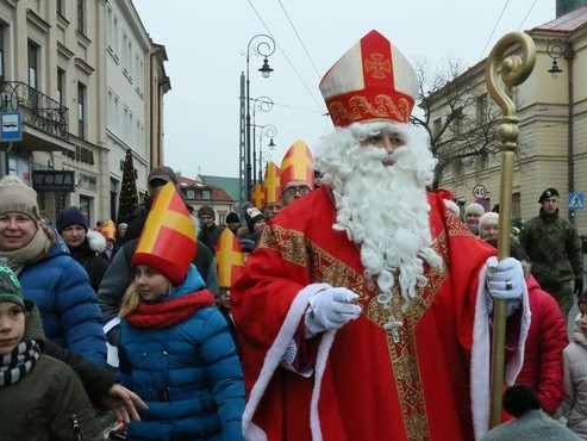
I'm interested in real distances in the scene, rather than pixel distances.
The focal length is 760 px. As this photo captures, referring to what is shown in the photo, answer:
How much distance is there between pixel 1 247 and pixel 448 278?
2006mm

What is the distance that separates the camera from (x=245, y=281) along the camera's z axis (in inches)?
117

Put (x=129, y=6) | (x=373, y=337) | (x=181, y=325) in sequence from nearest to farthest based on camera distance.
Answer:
1. (x=373, y=337)
2. (x=181, y=325)
3. (x=129, y=6)

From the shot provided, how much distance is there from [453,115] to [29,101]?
2106 cm

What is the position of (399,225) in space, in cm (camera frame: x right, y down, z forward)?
(41, 2, 298)

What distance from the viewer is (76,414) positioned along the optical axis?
2.52 meters

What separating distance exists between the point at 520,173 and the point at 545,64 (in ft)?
20.1

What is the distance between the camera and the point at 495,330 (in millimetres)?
2712

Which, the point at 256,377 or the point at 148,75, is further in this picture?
the point at 148,75

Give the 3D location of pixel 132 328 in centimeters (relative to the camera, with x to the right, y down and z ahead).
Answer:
(-79, 53, 374)

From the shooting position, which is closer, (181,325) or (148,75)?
(181,325)

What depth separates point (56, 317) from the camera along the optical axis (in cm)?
352

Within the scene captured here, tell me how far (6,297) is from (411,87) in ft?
5.95

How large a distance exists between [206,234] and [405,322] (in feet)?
17.7

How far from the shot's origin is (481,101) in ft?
124

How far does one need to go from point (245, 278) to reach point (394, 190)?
0.69m

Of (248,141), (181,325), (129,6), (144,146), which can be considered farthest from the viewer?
(144,146)

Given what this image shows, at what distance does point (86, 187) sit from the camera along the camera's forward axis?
1031 inches

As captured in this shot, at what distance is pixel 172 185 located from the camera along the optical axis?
4.21 metres

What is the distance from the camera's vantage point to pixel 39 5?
2164cm

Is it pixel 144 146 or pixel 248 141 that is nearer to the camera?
pixel 248 141

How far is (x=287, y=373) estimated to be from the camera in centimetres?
293

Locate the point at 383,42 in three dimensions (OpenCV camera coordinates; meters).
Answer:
(0.38, -0.75, 3.21)
